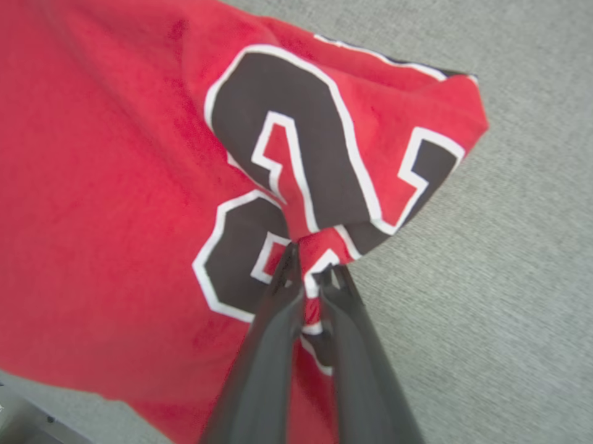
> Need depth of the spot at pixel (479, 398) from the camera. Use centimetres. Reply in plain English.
From the viewpoint of this photo, the spot at pixel (479, 398) is 13.3 cm away.
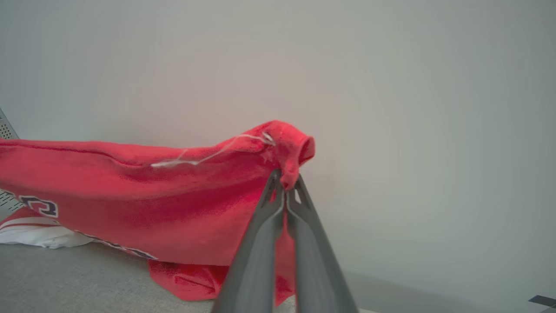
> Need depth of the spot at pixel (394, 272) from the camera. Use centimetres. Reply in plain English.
From the viewpoint of this photo, the spot at pixel (394, 272) is 34.7 cm away.
